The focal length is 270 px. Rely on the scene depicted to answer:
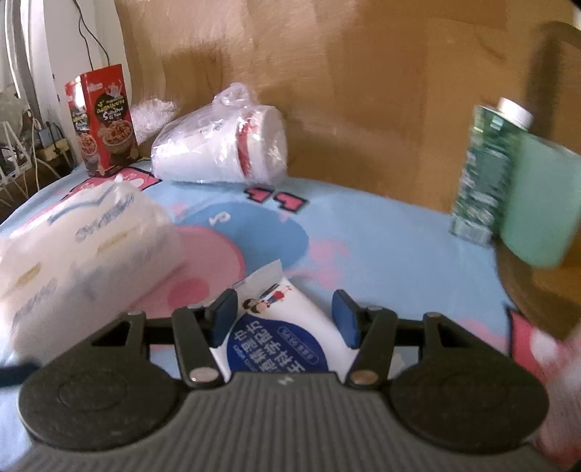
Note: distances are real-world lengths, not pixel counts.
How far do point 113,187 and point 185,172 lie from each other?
128 mm

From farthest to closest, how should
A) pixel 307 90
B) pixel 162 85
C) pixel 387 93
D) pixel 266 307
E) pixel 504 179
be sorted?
pixel 162 85
pixel 307 90
pixel 387 93
pixel 504 179
pixel 266 307

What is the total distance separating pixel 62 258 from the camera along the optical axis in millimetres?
131

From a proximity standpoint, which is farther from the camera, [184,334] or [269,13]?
[269,13]

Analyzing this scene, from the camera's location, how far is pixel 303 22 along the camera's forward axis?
24.3cm

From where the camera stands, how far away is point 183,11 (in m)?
0.304

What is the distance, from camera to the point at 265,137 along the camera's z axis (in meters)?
0.247

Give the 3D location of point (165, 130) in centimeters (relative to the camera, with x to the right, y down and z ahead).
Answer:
(-14.6, -12.9, 30.0)

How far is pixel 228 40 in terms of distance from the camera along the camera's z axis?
12.10 inches

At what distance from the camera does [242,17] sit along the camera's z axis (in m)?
0.274

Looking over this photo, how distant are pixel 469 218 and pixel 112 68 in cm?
52.8

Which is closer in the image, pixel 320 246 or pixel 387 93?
pixel 320 246

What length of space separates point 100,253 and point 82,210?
0.037m

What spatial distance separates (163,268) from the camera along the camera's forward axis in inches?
7.09

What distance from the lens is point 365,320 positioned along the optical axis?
0.094m

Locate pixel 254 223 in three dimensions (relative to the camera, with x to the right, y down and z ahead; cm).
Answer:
(-2.4, -0.9, 23.7)

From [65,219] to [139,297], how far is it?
0.077 metres

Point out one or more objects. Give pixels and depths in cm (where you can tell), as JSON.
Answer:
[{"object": "green carton", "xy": [483, 174], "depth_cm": 17.7}, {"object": "blue label", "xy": [276, 327], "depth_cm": 12.5}, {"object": "pale green cup", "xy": [537, 203]}]
